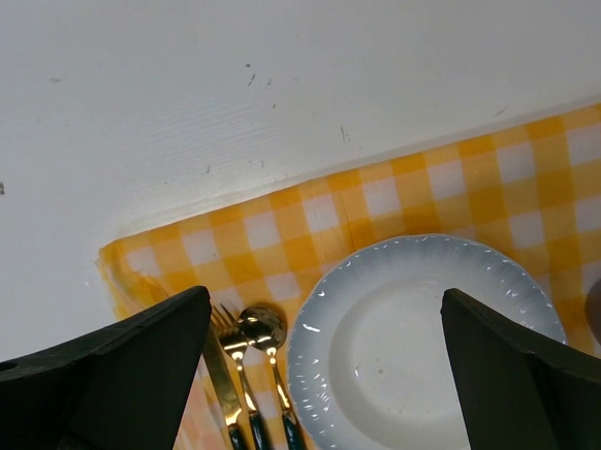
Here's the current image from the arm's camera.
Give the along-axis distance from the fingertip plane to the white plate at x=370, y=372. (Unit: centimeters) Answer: 5.4 cm
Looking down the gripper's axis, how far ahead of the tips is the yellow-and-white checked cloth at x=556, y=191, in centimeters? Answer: 14.2 cm
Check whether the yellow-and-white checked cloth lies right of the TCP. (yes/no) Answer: Yes
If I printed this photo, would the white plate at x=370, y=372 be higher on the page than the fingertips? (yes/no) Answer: No
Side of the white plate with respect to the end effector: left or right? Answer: Right
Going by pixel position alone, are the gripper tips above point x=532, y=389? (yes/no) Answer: Yes
